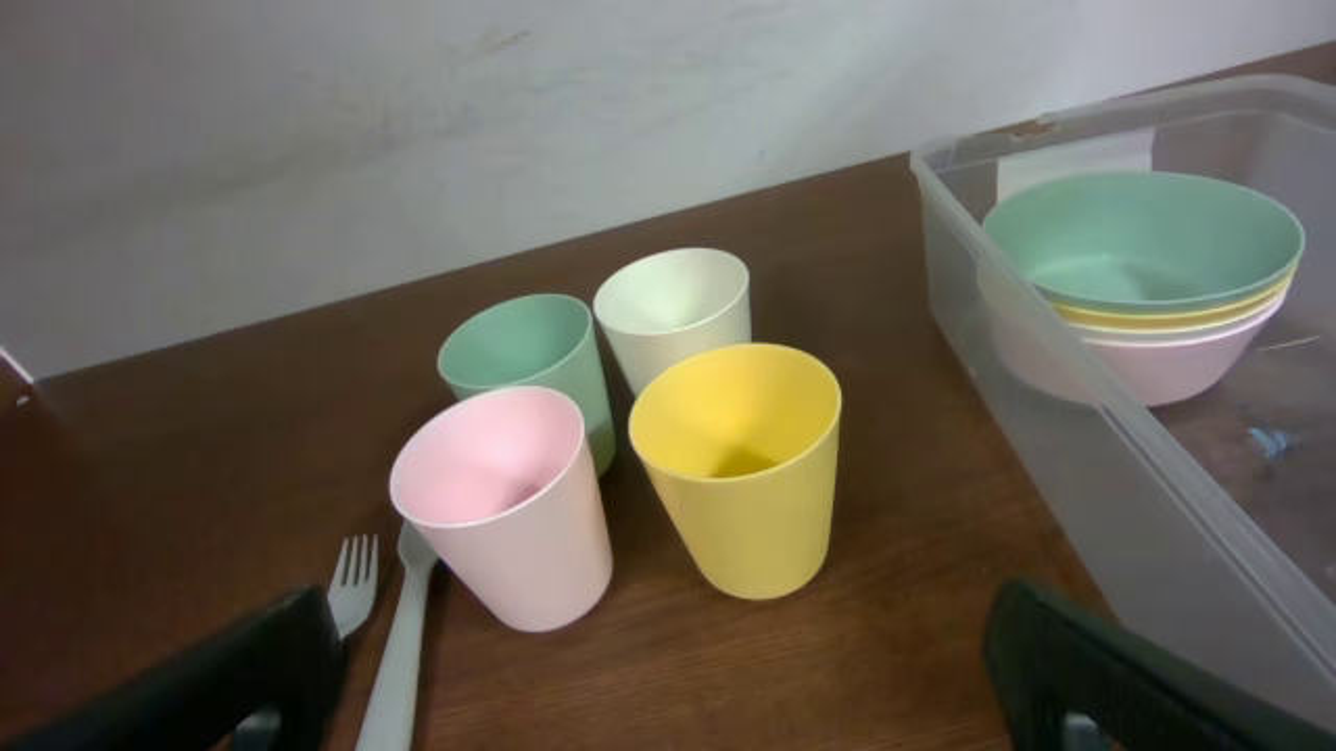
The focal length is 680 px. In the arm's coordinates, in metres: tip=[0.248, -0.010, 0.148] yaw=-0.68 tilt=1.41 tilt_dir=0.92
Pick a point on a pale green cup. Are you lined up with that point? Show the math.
Pale green cup: at (527, 345)
Going straight down, the gripper lands: below the picture
Offset right in the picture ≈ -0.101 m
Offset up in the picture ≈ 0.250 m
Picture right, in the arm's axes = (cos(yaw), sin(yaw)) = (cos(-0.68), sin(-0.68)) = (0.778, -0.629)
Picture up, in the arm's axes = (-sin(yaw), cos(yaw)) = (0.629, 0.778)
Move = offset right × picture right + offset up × picture up = -0.101 × (0.778, -0.629) + 0.250 × (0.629, 0.778) = (0.079, 0.258) m
Goal = tip + move = (0.248, -0.010) + (0.079, 0.258) = (0.327, 0.248) m
Distance to move = √(0.079² + 0.258²) = 0.270 m
Lined up (within 0.02 m)? 0.270 ≥ 0.02, so no
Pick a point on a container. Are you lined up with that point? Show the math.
Container: at (1184, 487)
Going straight down, the gripper lands: below the picture
Offset right in the picture ≈ 0.122 m
Offset up in the picture ≈ 0.067 m
Picture right, in the arm's axes = (cos(yaw), sin(yaw)) = (cos(-0.68), sin(-0.68)) = (0.778, -0.629)
Picture up, in the arm's axes = (-sin(yaw), cos(yaw)) = (0.629, 0.778)
Move = offset right × picture right + offset up × picture up = 0.122 × (0.778, -0.629) + 0.067 × (0.629, 0.778) = (0.137, -0.025) m
Goal = tip + move = (0.248, -0.010) + (0.137, -0.025) = (0.385, -0.035) m
Distance to move = √(0.137² + (-0.025)²) = 0.139 m
Lined up (within 0.02 m)? 0.139 ≥ 0.02, so no
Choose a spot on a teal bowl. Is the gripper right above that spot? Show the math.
Teal bowl: at (1149, 243)
Going straight down, the gripper lands: below the picture
Offset right in the picture ≈ 0.226 m
Offset up in the picture ≈ 0.261 m
Picture right, in the arm's axes = (cos(yaw), sin(yaw)) = (cos(-0.68), sin(-0.68)) = (0.778, -0.629)
Picture up, in the arm's axes = (-sin(yaw), cos(yaw)) = (0.629, 0.778)
Move = offset right × picture right + offset up × picture up = 0.226 × (0.778, -0.629) + 0.261 × (0.629, 0.778) = (0.340, 0.061) m
Goal = tip + move = (0.248, -0.010) + (0.340, 0.061) = (0.588, 0.051) m
Distance to move = √(0.340² + 0.061²) = 0.345 m
Lined up (within 0.02 m)? 0.345 ≥ 0.02, so no
